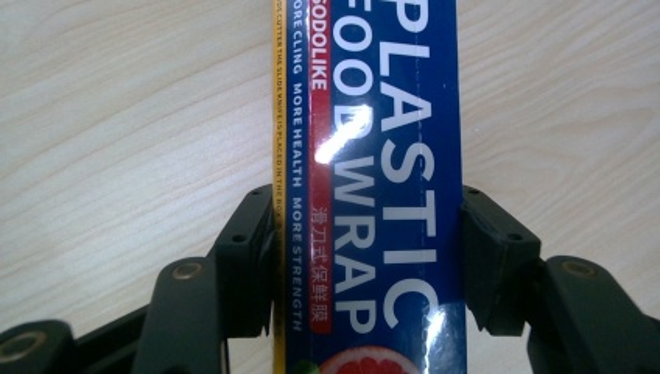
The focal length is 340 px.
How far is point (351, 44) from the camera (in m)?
0.09
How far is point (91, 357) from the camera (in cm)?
5.9
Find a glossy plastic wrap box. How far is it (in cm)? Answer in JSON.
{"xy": [369, 307], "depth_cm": 8.0}
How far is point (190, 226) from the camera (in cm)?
17.2
